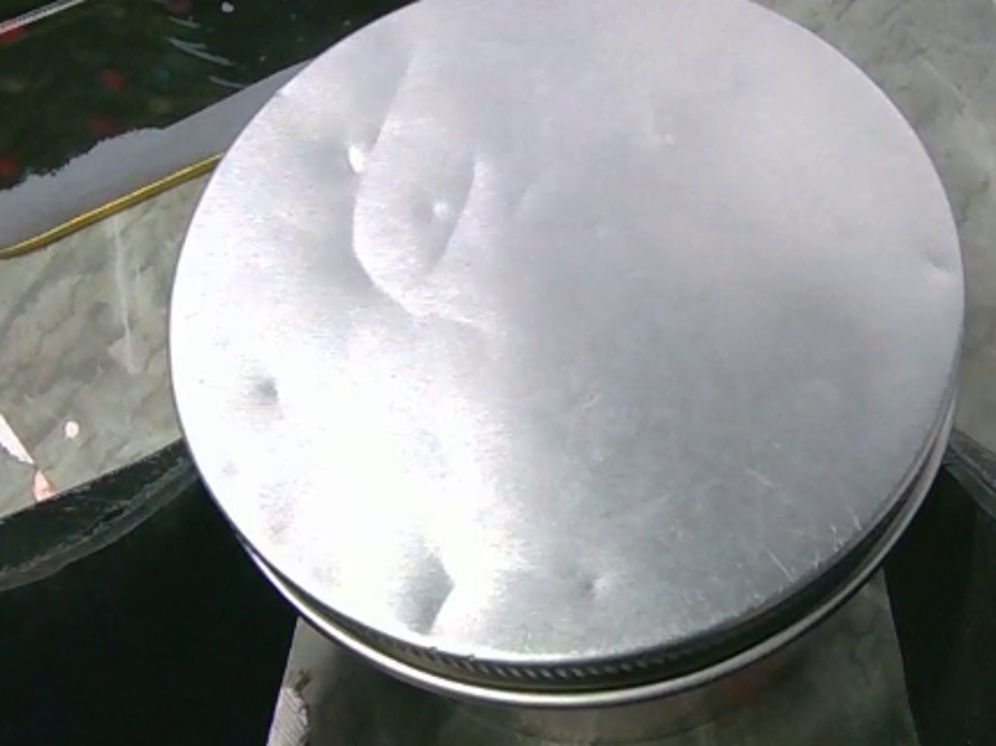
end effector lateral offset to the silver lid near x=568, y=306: 0.001 m left
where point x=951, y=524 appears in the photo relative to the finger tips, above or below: below
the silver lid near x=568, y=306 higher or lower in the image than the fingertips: higher
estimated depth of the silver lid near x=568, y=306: 0.099 m
